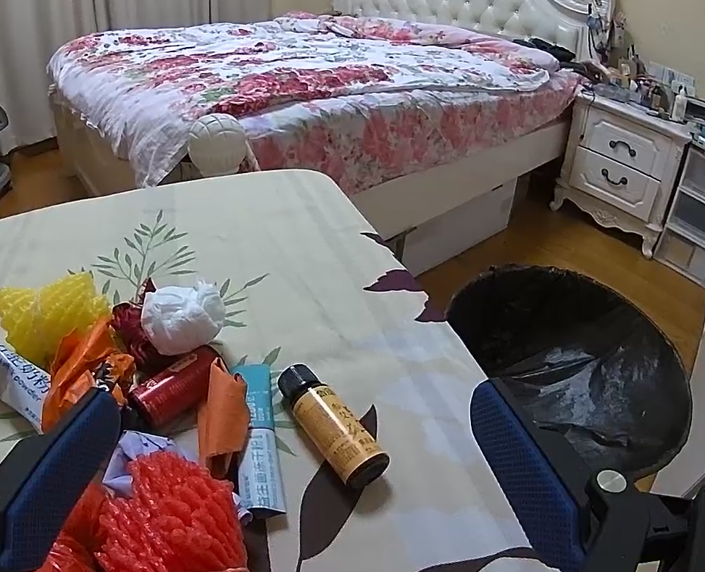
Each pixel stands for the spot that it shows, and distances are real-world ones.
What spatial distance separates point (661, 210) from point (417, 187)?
1.20m

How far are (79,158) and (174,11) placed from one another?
5.107ft

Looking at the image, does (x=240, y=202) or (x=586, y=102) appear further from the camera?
(x=586, y=102)

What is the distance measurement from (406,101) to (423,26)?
1084 mm

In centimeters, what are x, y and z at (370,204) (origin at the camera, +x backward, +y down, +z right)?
(-100.4, -18.5, 4.3)

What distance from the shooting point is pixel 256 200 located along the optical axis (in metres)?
0.42

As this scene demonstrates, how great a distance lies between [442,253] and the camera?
57.13 inches

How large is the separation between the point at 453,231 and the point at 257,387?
4.196 ft

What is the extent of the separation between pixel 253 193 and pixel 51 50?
8.723ft

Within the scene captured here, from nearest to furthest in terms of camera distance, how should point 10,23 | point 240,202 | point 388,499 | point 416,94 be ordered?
point 388,499, point 240,202, point 416,94, point 10,23

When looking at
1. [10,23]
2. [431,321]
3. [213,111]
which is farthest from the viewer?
[10,23]

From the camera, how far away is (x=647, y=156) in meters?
1.45

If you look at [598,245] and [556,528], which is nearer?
[556,528]

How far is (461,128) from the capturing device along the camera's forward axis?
3.657 ft

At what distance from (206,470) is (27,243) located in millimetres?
328

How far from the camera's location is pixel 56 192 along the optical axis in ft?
5.92

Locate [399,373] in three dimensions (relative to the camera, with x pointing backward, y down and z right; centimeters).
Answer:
(-26.0, 5.2, 2.9)

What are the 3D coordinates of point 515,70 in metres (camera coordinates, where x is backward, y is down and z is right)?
(-1.379, -0.748, 0.605)

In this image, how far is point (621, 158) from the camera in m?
1.54

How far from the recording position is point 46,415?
0.17 meters

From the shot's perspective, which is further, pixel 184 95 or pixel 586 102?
pixel 586 102

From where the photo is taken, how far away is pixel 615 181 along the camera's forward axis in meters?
1.59

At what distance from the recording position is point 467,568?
0.17 metres
